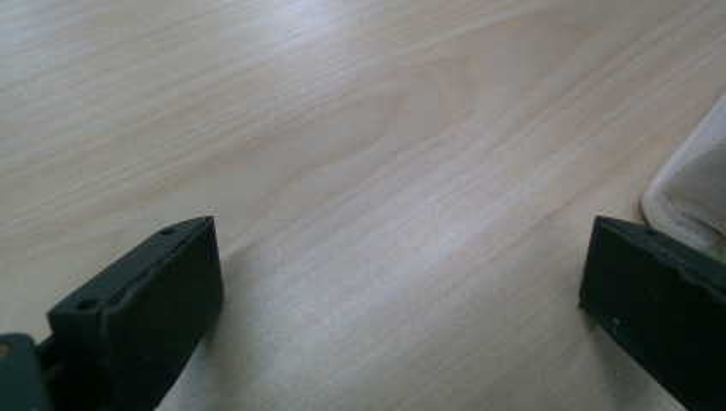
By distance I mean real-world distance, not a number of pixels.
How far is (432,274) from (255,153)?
6.8cm

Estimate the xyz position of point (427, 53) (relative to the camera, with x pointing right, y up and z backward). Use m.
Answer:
(0.024, 0.057, -0.140)

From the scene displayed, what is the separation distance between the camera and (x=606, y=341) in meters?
0.096

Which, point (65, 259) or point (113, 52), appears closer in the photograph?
point (65, 259)

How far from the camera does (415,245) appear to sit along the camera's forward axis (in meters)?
0.109

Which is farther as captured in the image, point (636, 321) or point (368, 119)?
point (368, 119)

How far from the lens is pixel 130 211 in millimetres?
113

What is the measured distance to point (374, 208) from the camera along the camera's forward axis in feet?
0.370

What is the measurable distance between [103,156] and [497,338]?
0.438 ft

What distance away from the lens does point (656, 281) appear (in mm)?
68

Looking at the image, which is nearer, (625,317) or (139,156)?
(625,317)

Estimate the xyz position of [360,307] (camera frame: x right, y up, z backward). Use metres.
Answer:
(-0.001, -0.028, -0.102)

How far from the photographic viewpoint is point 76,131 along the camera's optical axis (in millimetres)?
126

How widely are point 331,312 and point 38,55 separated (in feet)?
0.492

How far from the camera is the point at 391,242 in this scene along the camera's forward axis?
4.31 inches

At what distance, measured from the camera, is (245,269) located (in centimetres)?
10.6

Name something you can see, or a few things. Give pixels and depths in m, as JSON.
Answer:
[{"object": "case", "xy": [684, 194], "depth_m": 0.096}]

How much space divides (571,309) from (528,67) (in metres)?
0.087
